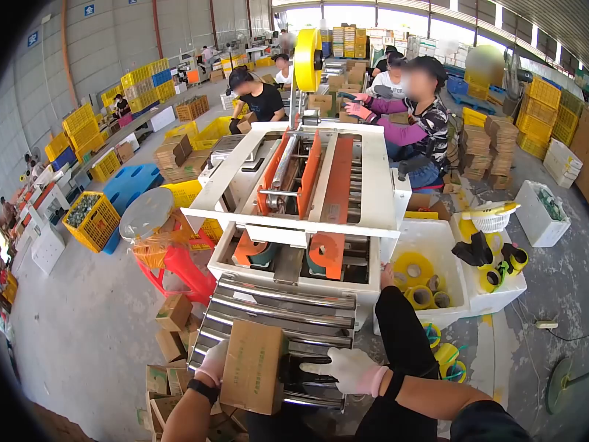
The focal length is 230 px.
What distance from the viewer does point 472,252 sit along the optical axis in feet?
2.490

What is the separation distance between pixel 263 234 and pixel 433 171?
1.240 meters

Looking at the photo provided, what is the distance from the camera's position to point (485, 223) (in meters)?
0.761

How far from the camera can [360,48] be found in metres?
7.589

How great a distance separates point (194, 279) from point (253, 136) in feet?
2.456

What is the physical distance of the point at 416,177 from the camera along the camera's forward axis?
1278 millimetres

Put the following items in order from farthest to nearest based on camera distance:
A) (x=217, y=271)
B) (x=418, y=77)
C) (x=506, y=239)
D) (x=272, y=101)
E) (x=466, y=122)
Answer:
1. (x=466, y=122)
2. (x=272, y=101)
3. (x=418, y=77)
4. (x=506, y=239)
5. (x=217, y=271)

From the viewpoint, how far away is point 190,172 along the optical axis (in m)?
1.605

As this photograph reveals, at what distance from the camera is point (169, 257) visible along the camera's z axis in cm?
88.7

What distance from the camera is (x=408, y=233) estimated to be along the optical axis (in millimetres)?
1126

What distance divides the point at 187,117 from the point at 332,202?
165.06 inches

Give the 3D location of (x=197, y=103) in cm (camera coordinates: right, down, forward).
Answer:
(-196.6, -224.6, 369.3)

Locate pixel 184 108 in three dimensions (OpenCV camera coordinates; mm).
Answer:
(-2210, -2133, 3609)

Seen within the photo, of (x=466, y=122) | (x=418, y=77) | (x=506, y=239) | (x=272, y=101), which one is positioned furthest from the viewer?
(x=466, y=122)

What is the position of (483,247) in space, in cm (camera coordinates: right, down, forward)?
(81.4, 12.6, 72.1)

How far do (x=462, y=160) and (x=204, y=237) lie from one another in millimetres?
2374

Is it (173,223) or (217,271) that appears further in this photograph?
(173,223)

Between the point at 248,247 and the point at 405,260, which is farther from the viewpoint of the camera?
the point at 405,260

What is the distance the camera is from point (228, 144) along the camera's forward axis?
1.542 meters

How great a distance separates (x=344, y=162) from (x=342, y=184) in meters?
0.158

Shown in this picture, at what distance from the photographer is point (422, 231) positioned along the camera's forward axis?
42.92 inches

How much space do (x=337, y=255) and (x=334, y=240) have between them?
0.149 ft

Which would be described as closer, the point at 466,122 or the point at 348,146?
the point at 348,146
